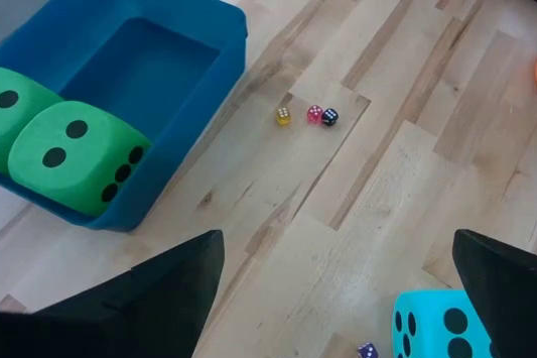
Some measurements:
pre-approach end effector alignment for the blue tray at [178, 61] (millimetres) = left 169, up 61
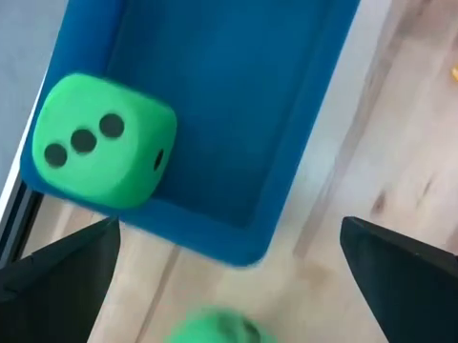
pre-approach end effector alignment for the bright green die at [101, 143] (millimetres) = left 76, up 6
